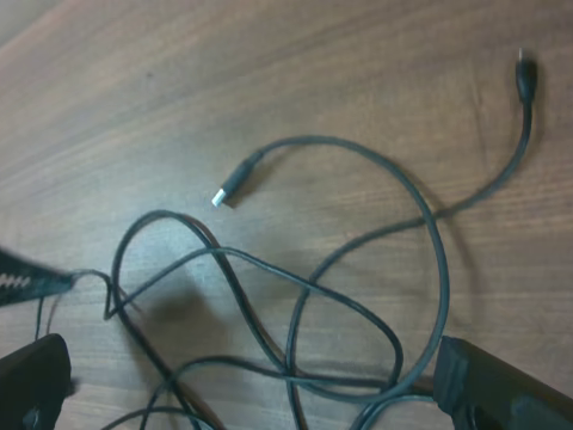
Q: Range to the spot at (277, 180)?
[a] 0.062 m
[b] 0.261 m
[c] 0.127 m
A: [b] 0.261 m
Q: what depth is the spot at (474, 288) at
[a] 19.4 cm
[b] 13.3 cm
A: [a] 19.4 cm
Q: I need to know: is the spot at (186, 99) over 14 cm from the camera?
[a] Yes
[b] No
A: [a] Yes
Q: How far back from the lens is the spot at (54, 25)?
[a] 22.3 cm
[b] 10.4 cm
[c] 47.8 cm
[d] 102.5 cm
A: [c] 47.8 cm
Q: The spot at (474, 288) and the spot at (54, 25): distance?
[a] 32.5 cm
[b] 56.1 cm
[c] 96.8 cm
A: [b] 56.1 cm
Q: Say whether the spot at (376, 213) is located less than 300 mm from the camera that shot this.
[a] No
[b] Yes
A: [b] Yes
